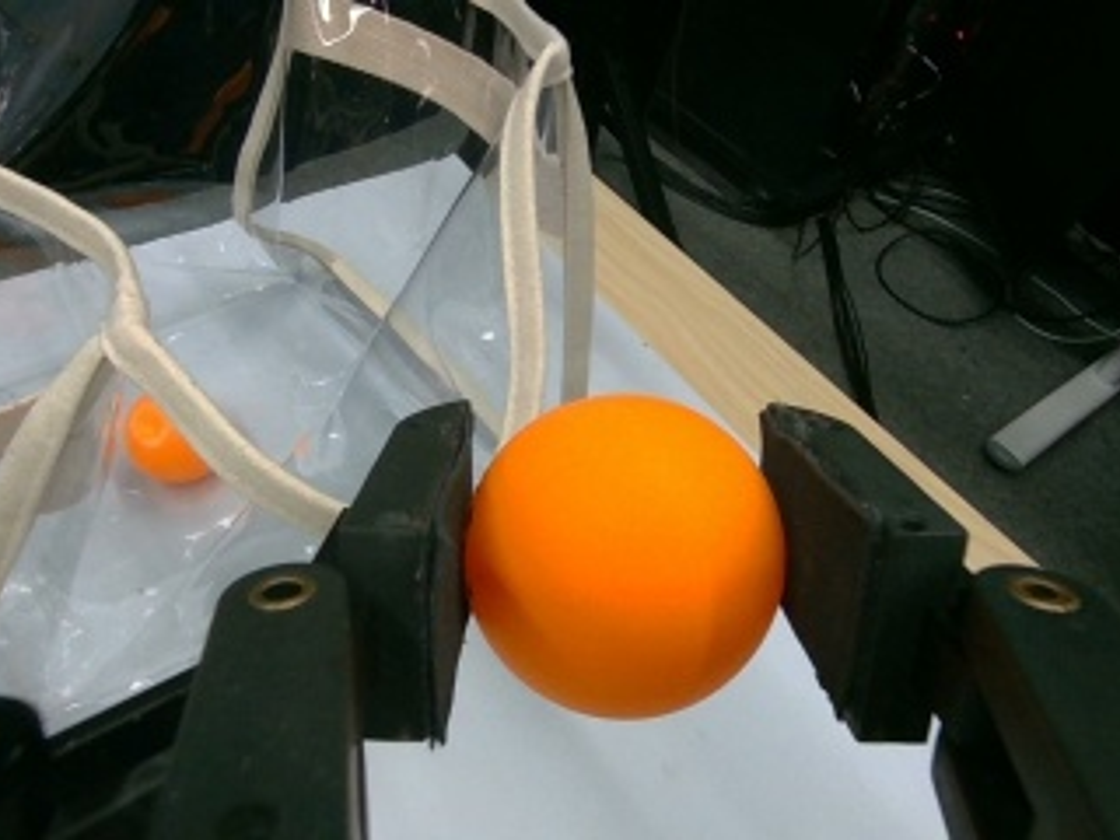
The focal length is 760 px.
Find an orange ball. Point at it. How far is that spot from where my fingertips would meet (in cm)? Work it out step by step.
Where the fingertips would meet: pixel (615, 463), depth: about 11.2 cm
Orange ball: pixel (162, 453), depth: about 31.1 cm
Ahead = object depth - fingertip depth = 31.1 - 11.2 = 19.9 cm
Right of the fingertips: about -17.0 cm
Down from the fingertips: about 0.8 cm
Straight-line distance = sqrt(ahead^2 + right^2 + down^2) = sqrt(19.9^2 + (-17.0)^2 + 0.8^2) = 26.2 cm
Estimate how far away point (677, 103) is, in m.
1.64
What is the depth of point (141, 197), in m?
0.34
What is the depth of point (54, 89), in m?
0.28
